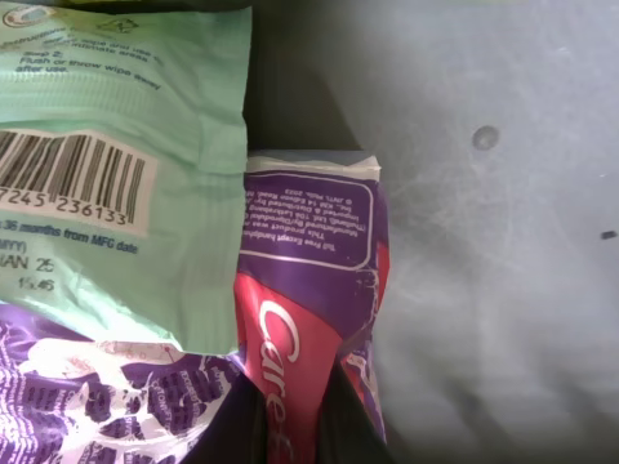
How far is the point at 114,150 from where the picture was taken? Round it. From where the picture was taken, the point at 114,150 is about 7 centimetres away.
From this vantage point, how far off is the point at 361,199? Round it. The point at 361,199 has a depth from the camera of 9 centimetres.
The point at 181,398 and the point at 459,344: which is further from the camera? In terms of distance to the camera, between the point at 181,398 and the point at 459,344 the larger belongs to the point at 459,344.
